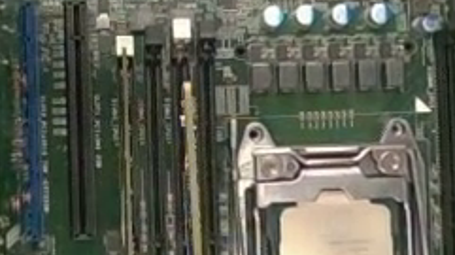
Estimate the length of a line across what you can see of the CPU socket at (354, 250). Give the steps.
Physical span ≈ 7.4 cm
Edge pixels: (236, 254), (427, 249)
Apparent span = √((427 − 236)² + (254 − 249)²) = 191 px
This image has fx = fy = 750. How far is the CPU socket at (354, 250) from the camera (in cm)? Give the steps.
Depth = focal length × physical span / apparent span = 750 × 7.4 / 191 = 29.1 cm
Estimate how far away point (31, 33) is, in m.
0.284
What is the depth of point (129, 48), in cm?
27.1
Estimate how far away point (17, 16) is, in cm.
26.3
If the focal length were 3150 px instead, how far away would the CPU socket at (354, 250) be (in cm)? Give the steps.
Depth = focal length × physical span / apparent span = 3150 × 7.4 / 191 = 122.0 cm
